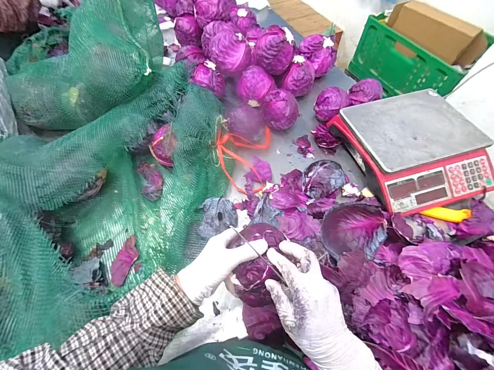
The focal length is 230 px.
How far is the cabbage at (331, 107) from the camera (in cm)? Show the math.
Endpoints: (315, 115), (346, 91)
Actual size ≈ 12.1 cm
Size in the image = √((346 − 315)² + (115 − 91)²) = 39 px
Distance = focal length × actual size ÷ size in the image = 230 × 12.1 ÷ 39 = 71.4 cm
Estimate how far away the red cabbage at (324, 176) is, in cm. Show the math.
Endpoints: (302, 181), (347, 181)
Actual size ≈ 11.4 cm
Size in the image = 347 − 302 = 45 px
Distance = focal length × actual size ÷ size in the image = 230 × 11.4 ÷ 45 = 58.3 cm
